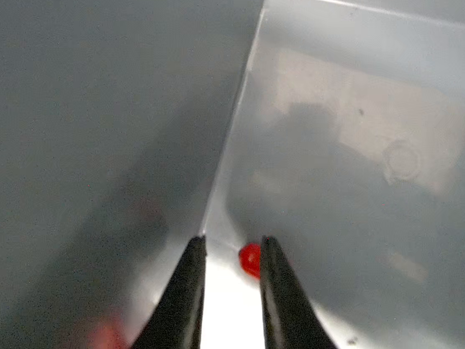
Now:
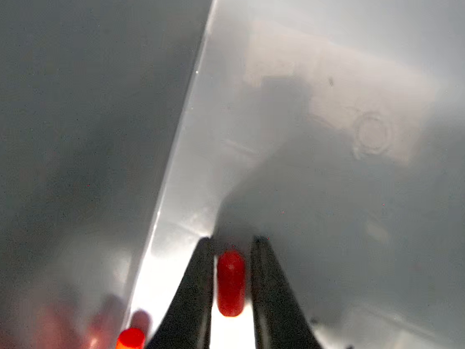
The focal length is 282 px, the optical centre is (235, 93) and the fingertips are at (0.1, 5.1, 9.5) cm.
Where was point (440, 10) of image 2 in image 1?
[463, 47]
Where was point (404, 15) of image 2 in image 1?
[429, 52]
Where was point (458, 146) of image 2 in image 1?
out of view
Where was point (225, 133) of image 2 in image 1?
[263, 159]
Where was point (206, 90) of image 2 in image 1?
[246, 119]
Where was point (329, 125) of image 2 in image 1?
[360, 152]
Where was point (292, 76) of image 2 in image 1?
[324, 106]
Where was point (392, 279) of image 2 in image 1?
[426, 303]
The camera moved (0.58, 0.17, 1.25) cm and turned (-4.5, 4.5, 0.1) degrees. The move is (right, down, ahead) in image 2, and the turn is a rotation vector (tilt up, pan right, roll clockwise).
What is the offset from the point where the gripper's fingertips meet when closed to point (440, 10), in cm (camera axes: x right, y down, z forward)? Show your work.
In image 1: (463, 47)
Lens distortion: small, but non-square pixels can throw off triangulation
Depth by eye ≈ 8.8 cm
Right of the camera ≈ 6.4 cm
Down from the camera ≈ -2.4 cm
Offset = (right, down, depth) - fingertips = (6.4, -2.4, 8.8) - (0.1, 5.1, 9.5) = (6.3, -7.5, -0.7) cm
Would the fingertips close on that exact spot? no
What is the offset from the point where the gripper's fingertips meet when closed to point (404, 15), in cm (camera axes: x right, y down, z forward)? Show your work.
In image 1: (429, 52)
Lens distortion: small, but non-square pixels can throw off triangulation
Depth by eye ≈ 8.9 cm
Right of the camera ≈ 5.4 cm
Down from the camera ≈ -2.3 cm
Offset = (right, down, depth) - fingertips = (5.4, -2.3, 8.9) - (0.1, 5.1, 9.5) = (5.3, -7.4, -0.6) cm
Would the fingertips close on that exact spot? no
